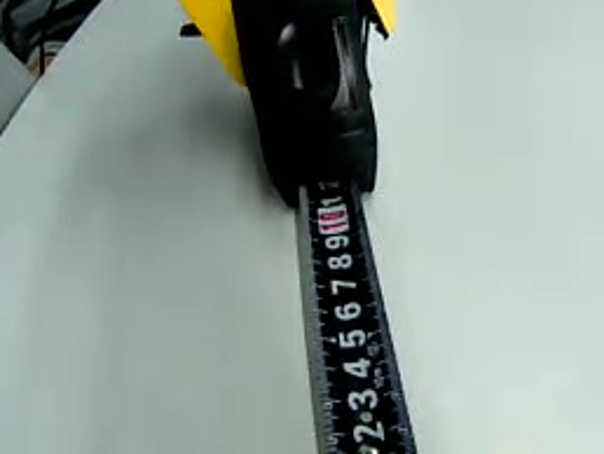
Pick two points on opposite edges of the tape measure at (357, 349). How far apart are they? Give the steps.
True size: about 2.5 cm
Edge pixels: (309, 360), (391, 342)
Apparent size = sqrt((391 - 309)^2 + (360 - 342)^2) = 84 px
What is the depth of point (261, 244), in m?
0.189
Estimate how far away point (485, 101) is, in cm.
23.3
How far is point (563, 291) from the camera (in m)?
0.158
